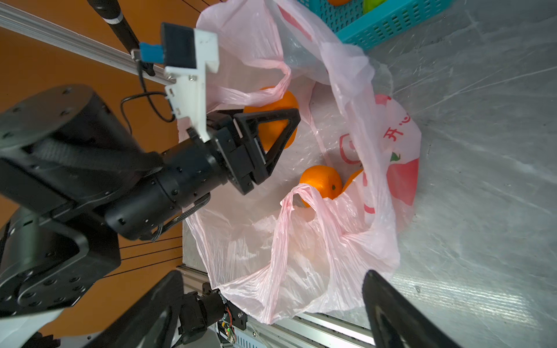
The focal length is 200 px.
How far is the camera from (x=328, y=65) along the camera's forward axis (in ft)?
0.497

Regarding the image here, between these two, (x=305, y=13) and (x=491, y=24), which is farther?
(x=491, y=24)

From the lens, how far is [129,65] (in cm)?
73.6

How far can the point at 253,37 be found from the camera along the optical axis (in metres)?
0.197

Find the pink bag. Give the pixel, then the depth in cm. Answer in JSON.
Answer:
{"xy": [301, 256], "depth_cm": 22.7}

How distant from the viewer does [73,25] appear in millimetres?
600

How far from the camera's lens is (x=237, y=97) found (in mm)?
203

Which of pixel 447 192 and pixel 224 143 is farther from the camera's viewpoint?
pixel 447 192

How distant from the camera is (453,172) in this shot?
0.243m

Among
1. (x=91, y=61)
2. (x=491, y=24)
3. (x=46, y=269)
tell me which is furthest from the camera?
(x=91, y=61)

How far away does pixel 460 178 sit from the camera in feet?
0.783

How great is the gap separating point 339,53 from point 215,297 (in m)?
0.589

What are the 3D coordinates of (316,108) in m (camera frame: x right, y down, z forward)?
(0.086, -0.110, 0.378)

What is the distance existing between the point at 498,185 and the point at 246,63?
307mm

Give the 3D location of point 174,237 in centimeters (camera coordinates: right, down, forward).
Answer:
(-38.0, 24.9, 76.0)

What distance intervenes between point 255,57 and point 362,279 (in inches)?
9.07

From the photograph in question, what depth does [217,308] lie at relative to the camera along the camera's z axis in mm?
504

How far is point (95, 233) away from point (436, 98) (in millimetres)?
399
